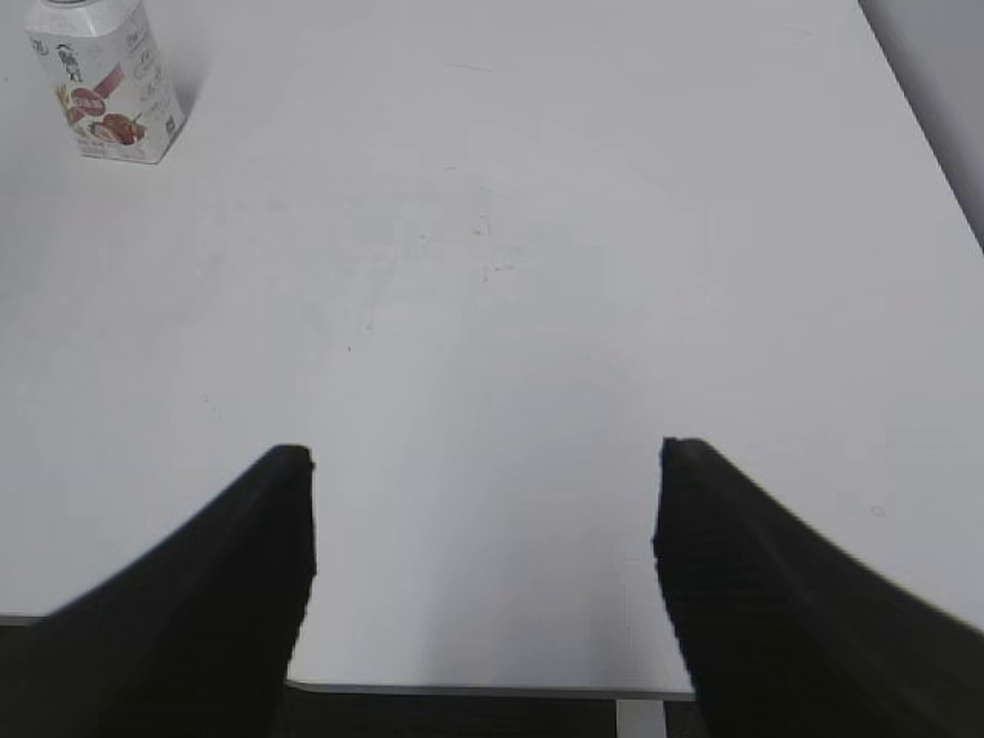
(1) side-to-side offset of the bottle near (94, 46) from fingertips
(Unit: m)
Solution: Close to 0.210 m left.
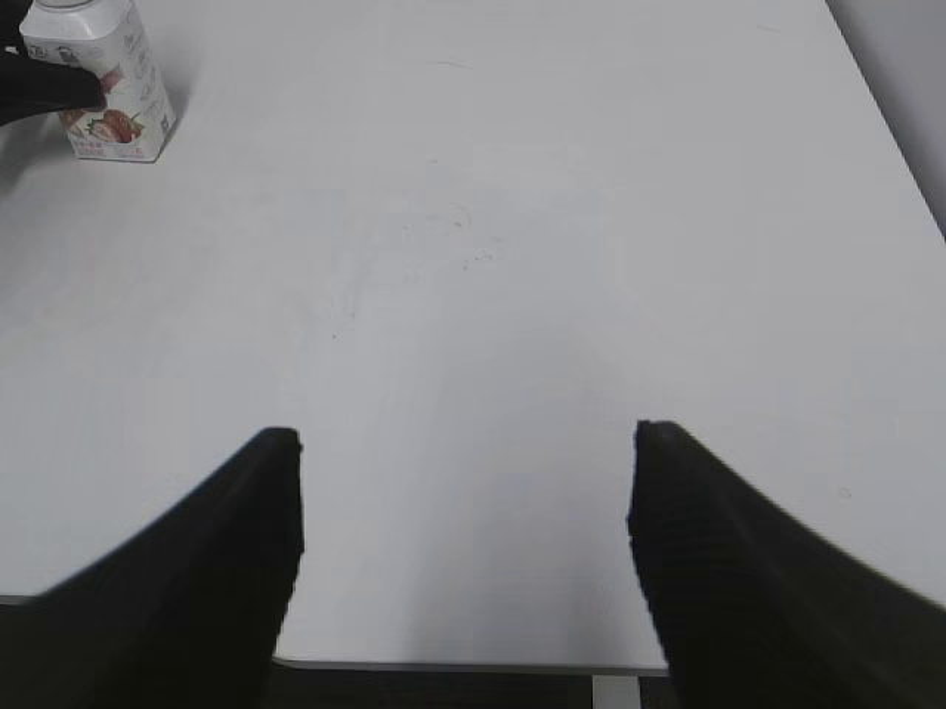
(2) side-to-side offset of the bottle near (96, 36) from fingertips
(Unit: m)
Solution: Close to 0.205 m left.
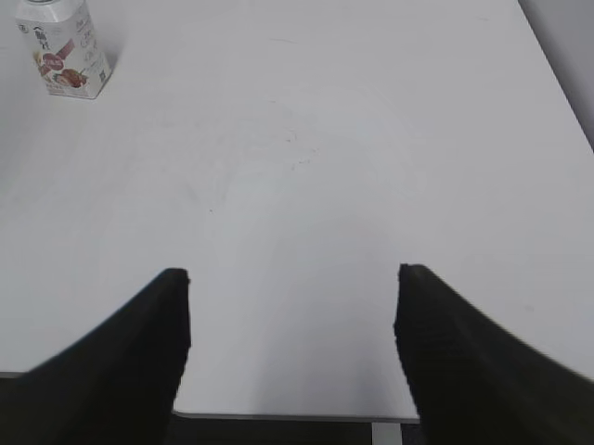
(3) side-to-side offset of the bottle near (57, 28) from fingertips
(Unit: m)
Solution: Close to 0.210 m left.
